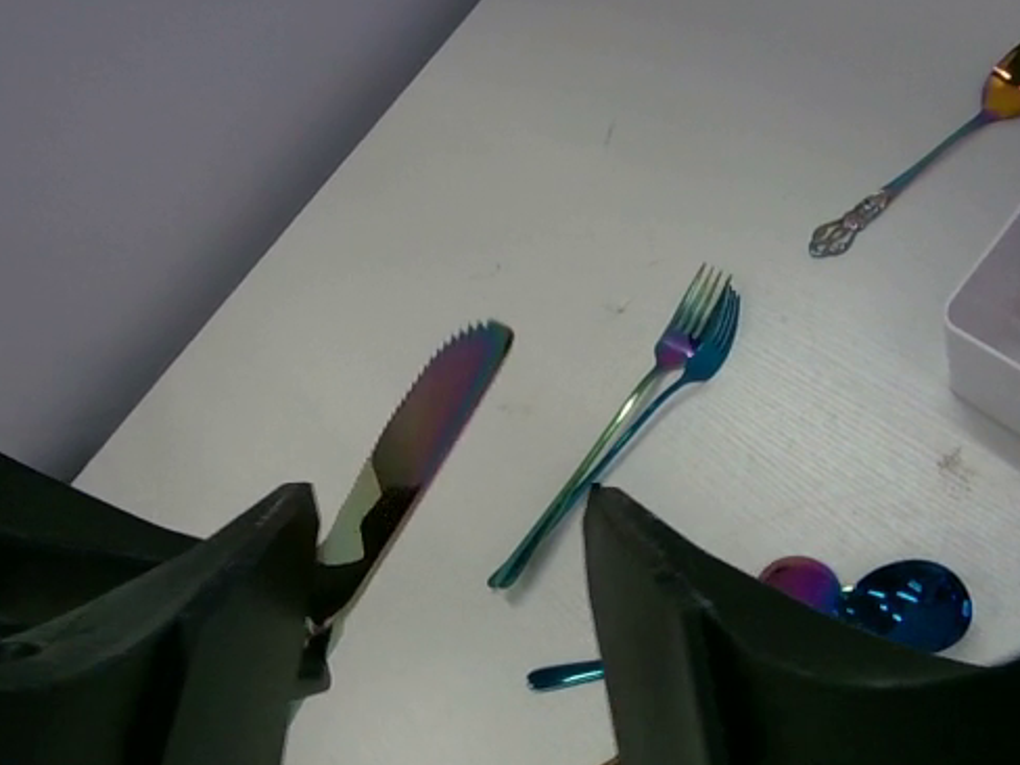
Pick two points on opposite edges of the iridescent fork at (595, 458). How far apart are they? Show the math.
Physical size ≈ 21.3 cm
Endpoints: (508, 587), (722, 272)
Size in the image = √((722 − 508)² + (587 − 272)²) = 381 px
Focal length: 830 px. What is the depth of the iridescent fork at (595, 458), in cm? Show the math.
Distance = focal length × physical size ÷ size in the image = 830 × 21.3 ÷ 381 = 46.4 cm
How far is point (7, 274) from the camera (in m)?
0.59
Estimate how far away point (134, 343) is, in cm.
69.1
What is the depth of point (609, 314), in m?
0.49
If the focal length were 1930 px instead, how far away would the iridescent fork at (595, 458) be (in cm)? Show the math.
Distance = focal length × physical size ÷ size in the image = 1930 × 21.3 ÷ 381 = 107.9 cm
